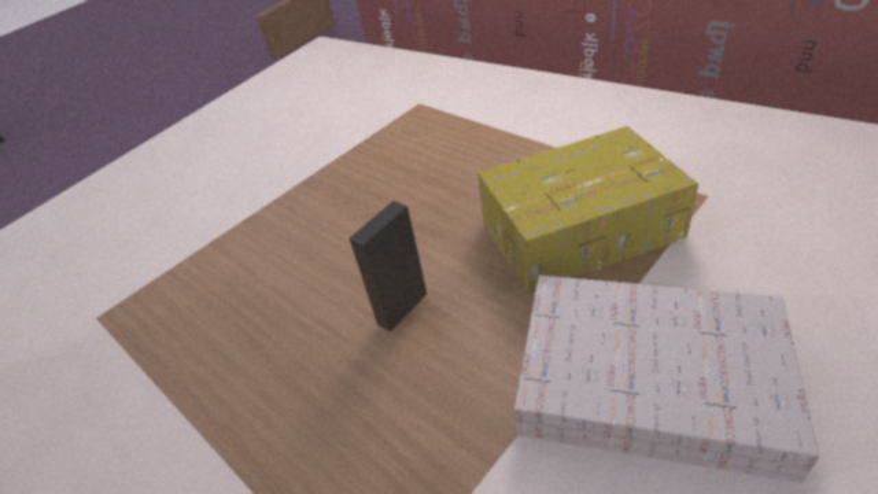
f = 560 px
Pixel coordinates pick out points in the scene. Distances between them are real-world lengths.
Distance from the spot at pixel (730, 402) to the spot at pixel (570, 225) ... 0.153 metres
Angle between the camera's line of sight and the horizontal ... 42 deg
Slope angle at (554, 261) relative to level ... 90 deg
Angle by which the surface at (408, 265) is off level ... 90 deg
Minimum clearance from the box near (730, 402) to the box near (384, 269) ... 0.089 metres
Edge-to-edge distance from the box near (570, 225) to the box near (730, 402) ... 0.011 metres
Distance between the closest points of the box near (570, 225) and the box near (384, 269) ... 0.072 metres
